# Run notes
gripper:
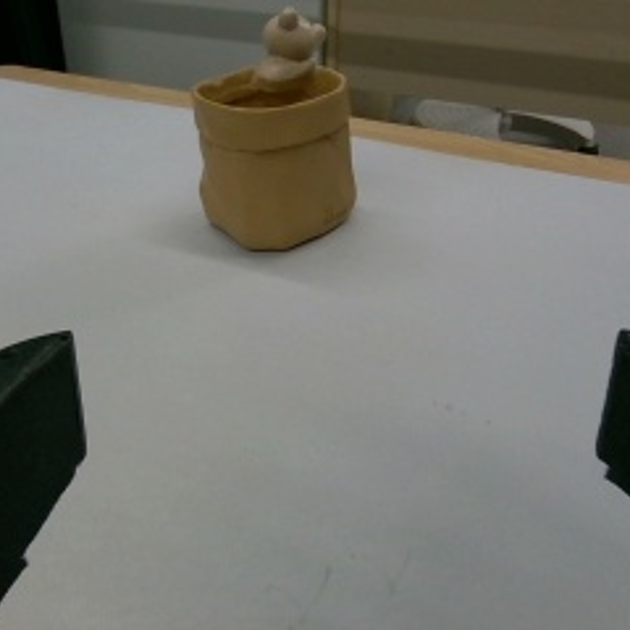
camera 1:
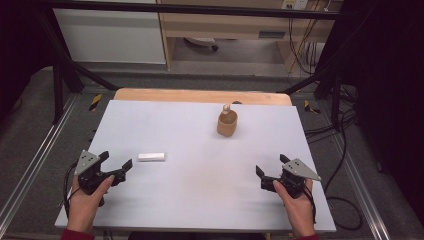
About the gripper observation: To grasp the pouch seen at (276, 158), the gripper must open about 72 millimetres.
